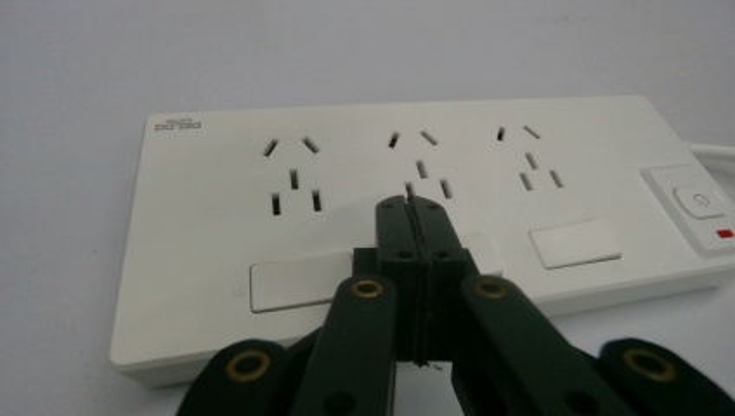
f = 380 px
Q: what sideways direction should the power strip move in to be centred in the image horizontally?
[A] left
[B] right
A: A
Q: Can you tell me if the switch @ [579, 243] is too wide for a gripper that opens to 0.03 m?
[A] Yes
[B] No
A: B
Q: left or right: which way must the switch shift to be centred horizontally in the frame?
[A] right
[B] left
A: B
